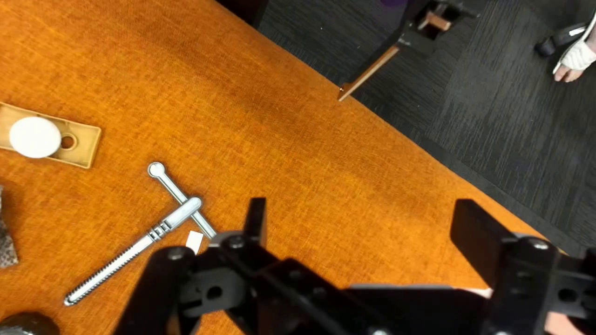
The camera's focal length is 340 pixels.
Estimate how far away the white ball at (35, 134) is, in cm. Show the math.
Physical size ≈ 3.9 cm
Edge pixels: (35, 117), (35, 157)
Apparent size = 157 − 117 = 40 px
Depth = focal length × physical size ÷ apparent size = 340 × 3.9 ÷ 40 = 33.1 cm
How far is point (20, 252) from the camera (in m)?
0.334
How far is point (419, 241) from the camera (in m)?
0.417
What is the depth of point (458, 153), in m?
1.018
